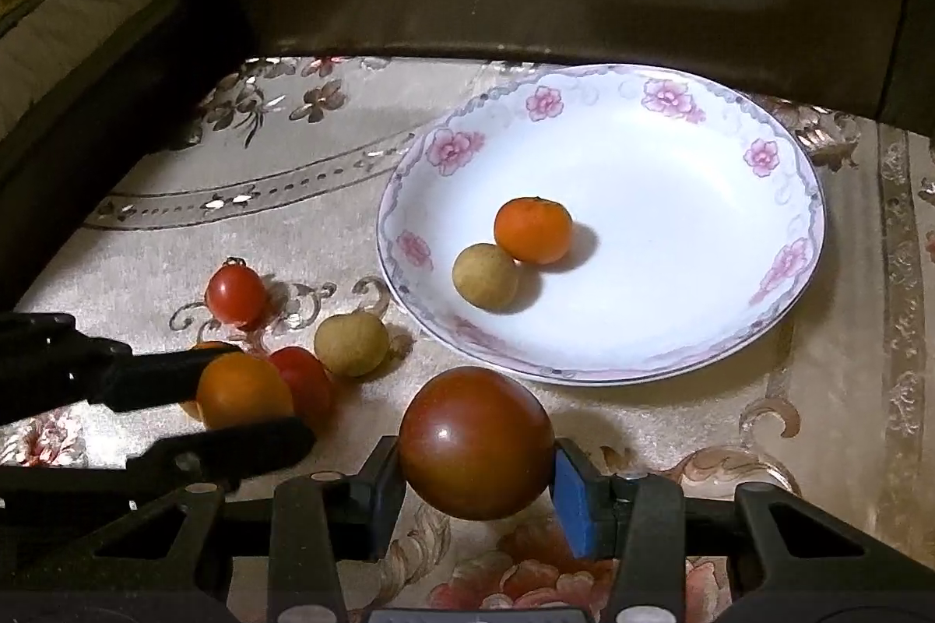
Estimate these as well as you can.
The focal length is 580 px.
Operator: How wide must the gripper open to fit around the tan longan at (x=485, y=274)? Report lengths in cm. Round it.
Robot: ~3 cm
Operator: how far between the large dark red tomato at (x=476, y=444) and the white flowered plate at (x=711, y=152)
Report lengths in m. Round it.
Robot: ~0.19 m
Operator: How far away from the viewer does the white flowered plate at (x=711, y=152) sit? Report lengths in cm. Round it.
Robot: ~24 cm
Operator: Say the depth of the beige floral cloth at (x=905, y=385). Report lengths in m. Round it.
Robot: ~0.17 m
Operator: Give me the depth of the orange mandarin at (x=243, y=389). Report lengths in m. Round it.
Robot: ~0.16 m
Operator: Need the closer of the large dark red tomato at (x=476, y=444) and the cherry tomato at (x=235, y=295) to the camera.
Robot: the large dark red tomato
